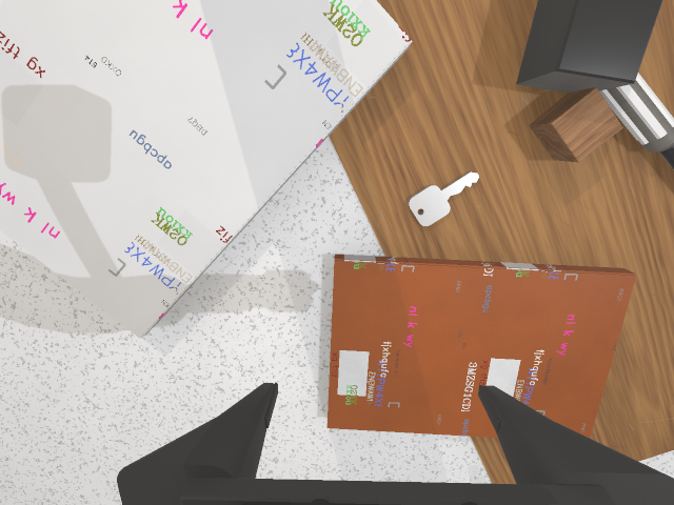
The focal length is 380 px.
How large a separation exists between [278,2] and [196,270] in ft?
0.51

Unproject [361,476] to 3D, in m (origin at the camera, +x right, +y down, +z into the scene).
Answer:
(0.020, 0.181, 0.304)

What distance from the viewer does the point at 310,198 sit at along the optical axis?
0.24 meters

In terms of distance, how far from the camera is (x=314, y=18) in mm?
192

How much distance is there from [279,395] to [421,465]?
0.419 feet

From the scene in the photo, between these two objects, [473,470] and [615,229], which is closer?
[615,229]

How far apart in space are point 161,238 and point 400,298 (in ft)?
0.50

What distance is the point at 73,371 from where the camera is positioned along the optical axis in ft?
0.93

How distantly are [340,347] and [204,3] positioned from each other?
0.21m

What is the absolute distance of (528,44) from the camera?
0.21 metres

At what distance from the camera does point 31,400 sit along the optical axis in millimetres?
292

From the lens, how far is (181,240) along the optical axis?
0.23m

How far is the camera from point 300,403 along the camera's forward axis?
28.6cm

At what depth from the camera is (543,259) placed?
24.7 centimetres

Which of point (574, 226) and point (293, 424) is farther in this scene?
point (293, 424)

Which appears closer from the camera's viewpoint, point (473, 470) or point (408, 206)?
point (408, 206)

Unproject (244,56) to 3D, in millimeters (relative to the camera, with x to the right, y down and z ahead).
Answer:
(-49, -103, 198)
